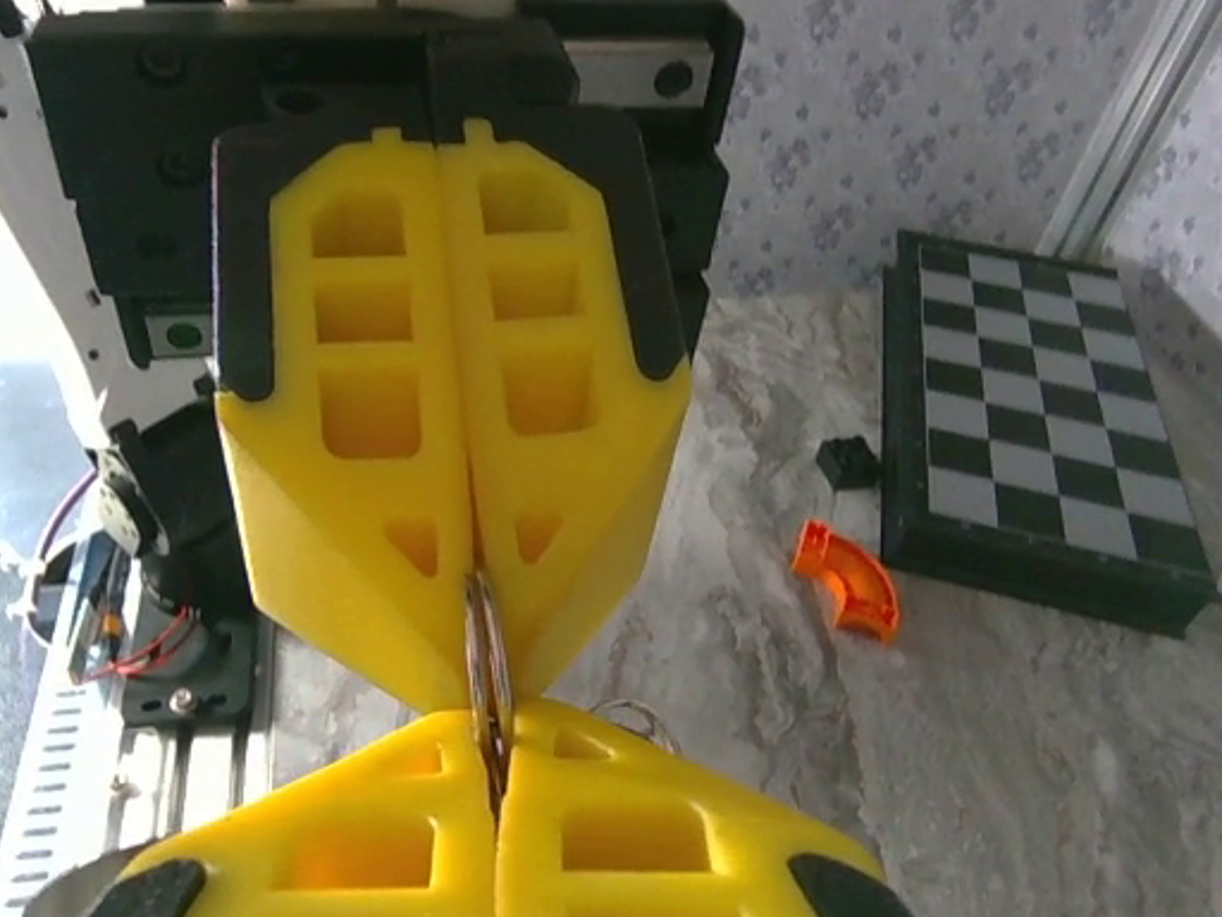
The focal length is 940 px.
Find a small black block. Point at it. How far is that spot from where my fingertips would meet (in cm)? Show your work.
Where the fingertips would meet: at (495, 755), depth ≈ 9.3 cm
Small black block: at (850, 466), depth ≈ 64.4 cm
Ahead = object depth - fingertip depth = 64.4 - 9.3 = 55.1 cm
Right of the fingertips ≈ 25.2 cm
Down from the fingertips ≈ 0.9 cm
Total distance = √(ahead² + right² + down²) = √(55.1² + 25.2² + 0.9²) = 60.6 cm
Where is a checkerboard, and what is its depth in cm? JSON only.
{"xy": [1032, 466], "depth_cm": 61.1}
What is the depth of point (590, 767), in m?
0.077
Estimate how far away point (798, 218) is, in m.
0.836
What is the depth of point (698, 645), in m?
0.551
